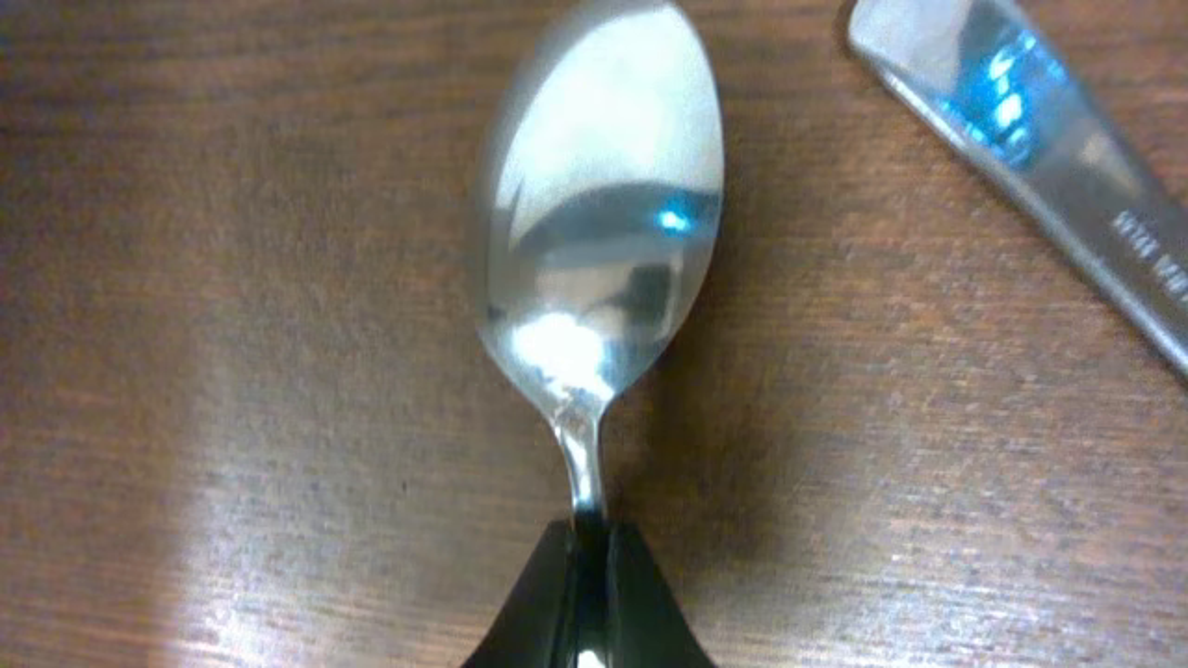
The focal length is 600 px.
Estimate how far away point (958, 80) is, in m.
0.085
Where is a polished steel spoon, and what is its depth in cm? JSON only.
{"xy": [958, 54], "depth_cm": 8.5}
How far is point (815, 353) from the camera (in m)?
0.093
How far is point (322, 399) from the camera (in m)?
0.109
